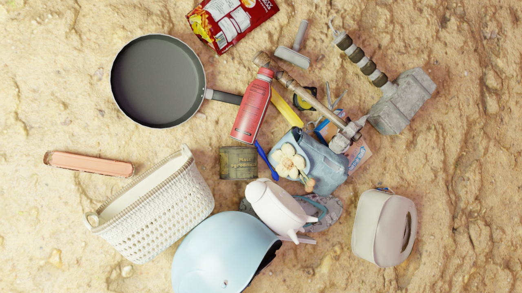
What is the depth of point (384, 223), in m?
0.917
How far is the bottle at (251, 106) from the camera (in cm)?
86.2
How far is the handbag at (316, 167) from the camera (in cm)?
88.0
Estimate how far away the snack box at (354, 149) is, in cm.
93.8
